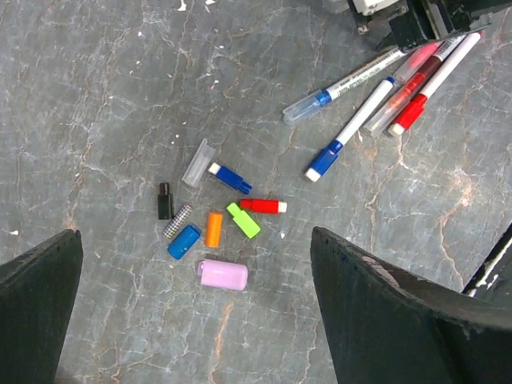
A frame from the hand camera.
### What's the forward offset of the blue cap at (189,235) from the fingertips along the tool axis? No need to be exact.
Around 4 in to go.

